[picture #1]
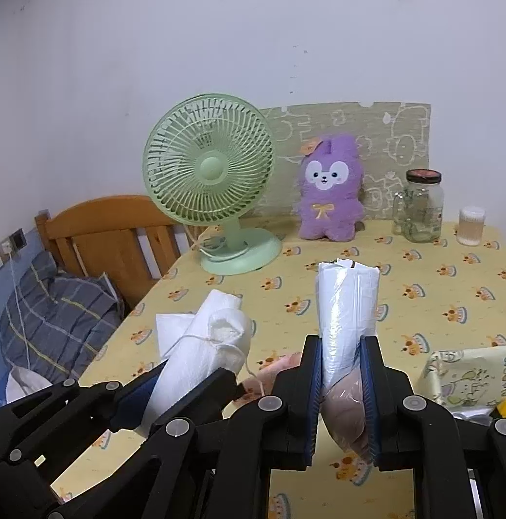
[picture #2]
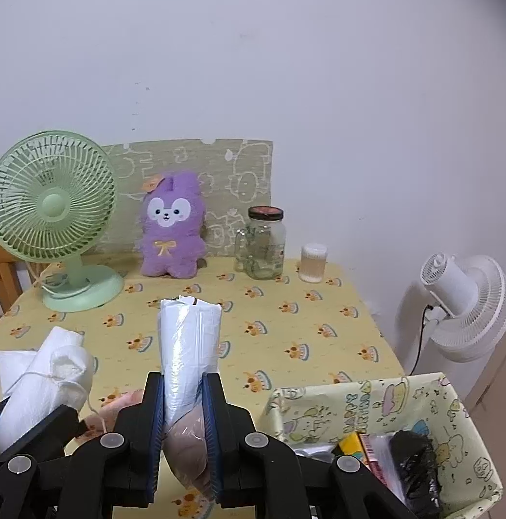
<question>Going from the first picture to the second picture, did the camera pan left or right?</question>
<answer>right</answer>
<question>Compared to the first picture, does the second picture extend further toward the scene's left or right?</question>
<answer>right</answer>
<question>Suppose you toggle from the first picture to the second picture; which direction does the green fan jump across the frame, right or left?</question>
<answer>left</answer>
